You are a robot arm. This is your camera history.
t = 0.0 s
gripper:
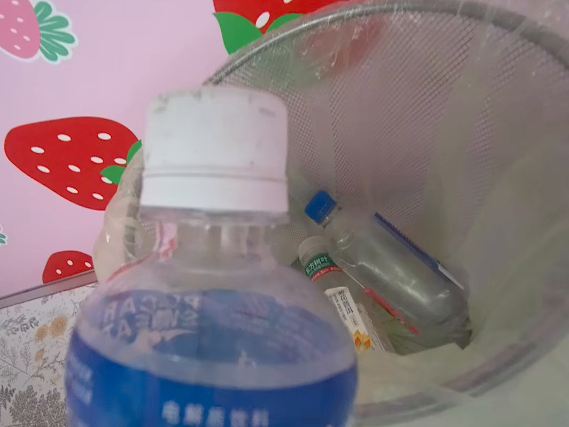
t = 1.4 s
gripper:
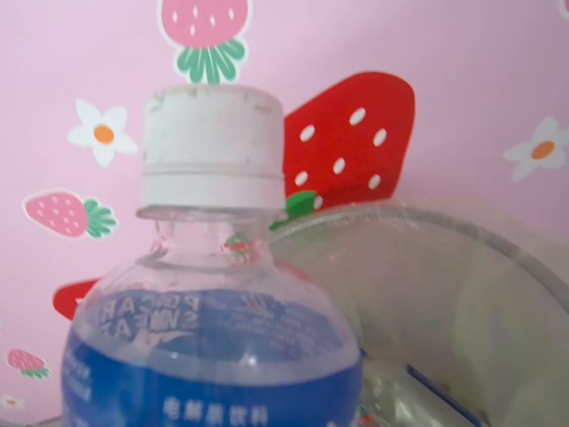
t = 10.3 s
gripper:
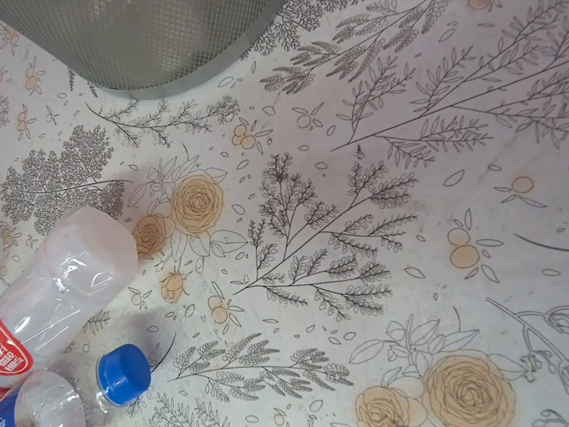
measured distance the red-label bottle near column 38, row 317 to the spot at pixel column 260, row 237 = 146 mm
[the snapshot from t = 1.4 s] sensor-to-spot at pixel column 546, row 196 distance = 445 mm
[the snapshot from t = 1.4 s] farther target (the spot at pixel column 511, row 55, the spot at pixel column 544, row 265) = The spot at pixel column 511, row 55
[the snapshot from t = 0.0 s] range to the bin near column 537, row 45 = 221 mm
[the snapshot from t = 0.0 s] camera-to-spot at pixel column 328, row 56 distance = 301 mm
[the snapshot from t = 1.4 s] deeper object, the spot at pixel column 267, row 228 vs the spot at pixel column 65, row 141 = The spot at pixel column 65, row 141
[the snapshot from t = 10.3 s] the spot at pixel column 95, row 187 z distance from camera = 261 mm
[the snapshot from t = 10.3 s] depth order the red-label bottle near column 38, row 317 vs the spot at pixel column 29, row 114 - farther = The spot at pixel column 29, row 114
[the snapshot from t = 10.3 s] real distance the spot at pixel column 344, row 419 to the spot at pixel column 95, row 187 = 229 mm
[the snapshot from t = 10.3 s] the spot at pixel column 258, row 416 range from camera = 210 mm
